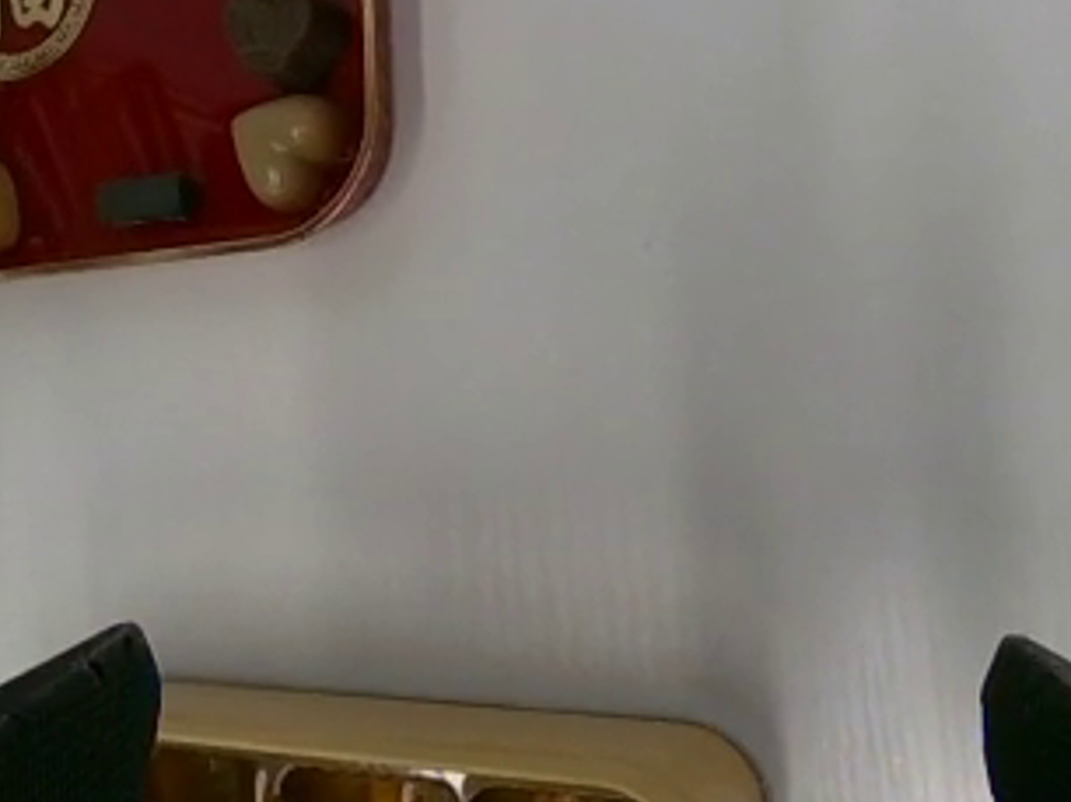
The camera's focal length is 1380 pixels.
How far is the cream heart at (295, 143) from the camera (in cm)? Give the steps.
Actual size ≈ 2.7 cm
Edges: (280, 98), (317, 208)
Size in pixels = √((317 − 280)² + (208 − 98)²) = 116 px
Depth = focal length × actual size / size in pixels = 1380 × 2.7 / 116 = 32.1 cm
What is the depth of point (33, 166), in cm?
36.6
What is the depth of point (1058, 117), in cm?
27.5
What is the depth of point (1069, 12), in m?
0.27
